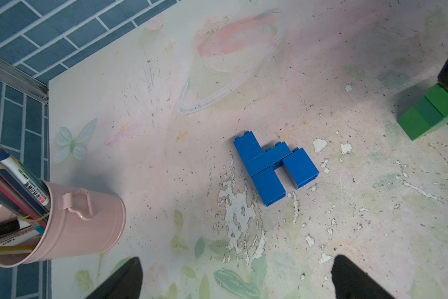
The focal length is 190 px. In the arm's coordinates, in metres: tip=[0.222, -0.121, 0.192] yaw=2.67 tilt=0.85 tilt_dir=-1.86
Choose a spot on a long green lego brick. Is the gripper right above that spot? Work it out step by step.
Long green lego brick: pixel (442, 99)
Spot straight below the gripper: (265, 239)
Offset right in the picture ≈ 0.190 m
Offset up in the picture ≈ 0.125 m
Picture right, in the arm's axes = (cos(yaw), sin(yaw)) = (cos(2.67), sin(2.67)) = (-0.891, 0.454)
Picture up, in the arm's axes = (-sin(yaw), cos(yaw)) = (-0.454, -0.891)
Move = offset right × picture right + offset up × picture up = 0.190 × (-0.891, 0.454) + 0.125 × (-0.454, -0.891) = (-0.226, -0.025) m
Goal = tip + move = (0.222, -0.121) + (-0.226, -0.025) = (-0.004, -0.146) m
Distance to move = √((-0.226)² + (-0.025)²) = 0.227 m
Lined up (within 0.02 m)? 0.227 ≥ 0.02, so no
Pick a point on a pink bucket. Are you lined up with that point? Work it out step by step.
Pink bucket: pixel (86, 219)
Spot straight below the gripper: (265, 239)
Offset right in the picture ≈ -0.226 m
Offset up in the picture ≈ 0.024 m
Picture right, in the arm's axes = (cos(yaw), sin(yaw)) = (cos(2.67), sin(2.67)) = (-0.891, 0.454)
Picture up, in the arm's axes = (-sin(yaw), cos(yaw)) = (-0.454, -0.891)
Move = offset right × picture right + offset up × picture up = -0.226 × (-0.891, 0.454) + 0.024 × (-0.454, -0.891) = (0.190, -0.124) m
Goal = tip + move = (0.222, -0.121) + (0.190, -0.124) = (0.412, -0.245) m
Distance to move = √(0.190² + (-0.124)²) = 0.227 m
Lined up (within 0.02 m)? 0.227 ≥ 0.02, so no
